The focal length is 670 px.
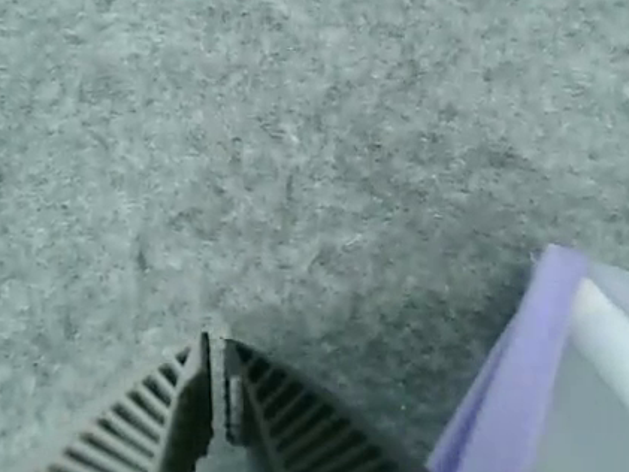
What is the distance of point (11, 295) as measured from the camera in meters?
0.18

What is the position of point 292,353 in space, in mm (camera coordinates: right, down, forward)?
(-6, 31, 175)

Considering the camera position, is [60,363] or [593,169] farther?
[593,169]

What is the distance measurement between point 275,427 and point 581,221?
128mm

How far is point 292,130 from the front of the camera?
20.5cm

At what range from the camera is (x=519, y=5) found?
23.3 cm

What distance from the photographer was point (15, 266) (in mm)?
180

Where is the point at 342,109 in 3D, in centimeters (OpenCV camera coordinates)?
(0.9, -3.9, 21.0)

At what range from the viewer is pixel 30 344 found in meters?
0.17

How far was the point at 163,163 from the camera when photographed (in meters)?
0.20

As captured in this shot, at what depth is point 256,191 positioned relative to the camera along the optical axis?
195 mm

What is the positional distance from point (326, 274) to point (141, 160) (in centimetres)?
6.5

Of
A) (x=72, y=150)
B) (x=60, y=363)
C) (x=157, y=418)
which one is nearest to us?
(x=157, y=418)

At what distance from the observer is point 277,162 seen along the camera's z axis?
0.20 metres

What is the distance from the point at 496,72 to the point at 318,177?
6.9 centimetres

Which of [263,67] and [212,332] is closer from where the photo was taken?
[212,332]

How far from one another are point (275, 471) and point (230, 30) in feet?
0.53

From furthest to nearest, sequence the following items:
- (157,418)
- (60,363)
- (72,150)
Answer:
(72,150), (60,363), (157,418)

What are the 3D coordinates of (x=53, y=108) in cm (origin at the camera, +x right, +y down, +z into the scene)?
(-8.0, -3.9, 20.3)

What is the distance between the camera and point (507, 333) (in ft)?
0.57

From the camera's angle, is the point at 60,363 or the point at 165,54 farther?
the point at 165,54

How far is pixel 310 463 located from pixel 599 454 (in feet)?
0.29

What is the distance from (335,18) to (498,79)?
56mm
